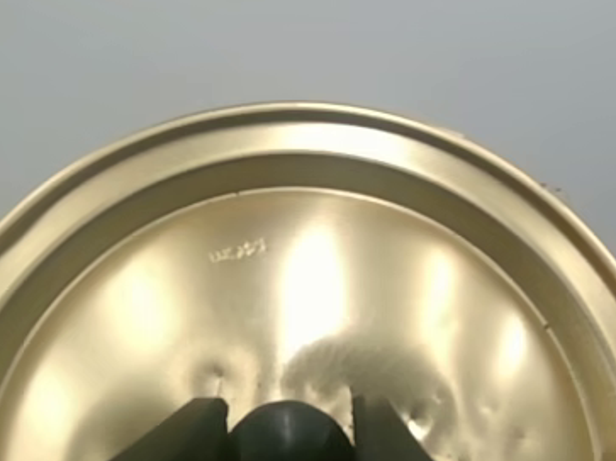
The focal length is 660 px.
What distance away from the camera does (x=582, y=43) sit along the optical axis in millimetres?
362

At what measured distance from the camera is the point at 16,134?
0.356 metres

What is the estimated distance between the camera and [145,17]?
357 millimetres

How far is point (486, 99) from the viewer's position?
362mm

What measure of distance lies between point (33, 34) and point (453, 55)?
0.221 m

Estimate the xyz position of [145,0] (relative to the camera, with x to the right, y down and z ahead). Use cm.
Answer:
(-8.4, -12.0, 35.7)

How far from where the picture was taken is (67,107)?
0.356 metres

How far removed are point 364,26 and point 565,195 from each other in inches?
5.82

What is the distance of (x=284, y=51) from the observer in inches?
14.13

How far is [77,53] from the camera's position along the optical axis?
0.356 meters

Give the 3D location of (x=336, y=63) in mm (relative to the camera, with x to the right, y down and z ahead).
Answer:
(16, -90, 359)

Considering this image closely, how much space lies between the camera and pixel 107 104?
0.357 meters

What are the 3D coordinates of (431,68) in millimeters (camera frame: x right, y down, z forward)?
(68, -89, 361)

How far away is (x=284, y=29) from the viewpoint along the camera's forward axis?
1.177 ft
